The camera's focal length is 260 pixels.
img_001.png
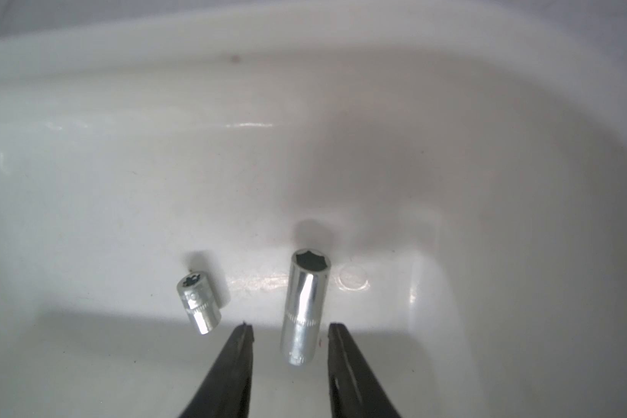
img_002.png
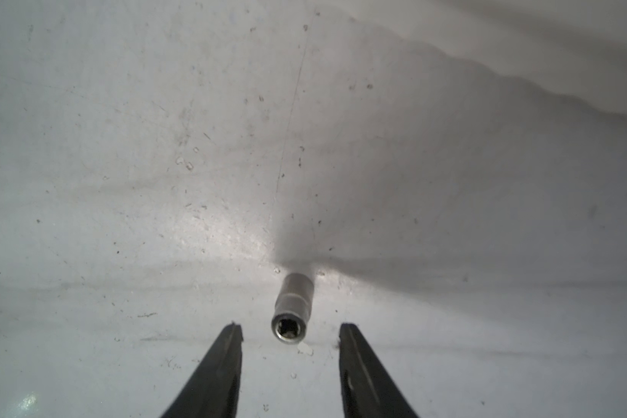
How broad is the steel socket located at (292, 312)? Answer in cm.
1.5 centimetres wide.

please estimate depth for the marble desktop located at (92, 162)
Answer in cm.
It's roughly 12.5 centimetres from the lens.

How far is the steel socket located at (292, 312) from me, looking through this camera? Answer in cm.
The steel socket located at (292, 312) sits about 10.0 centimetres away.

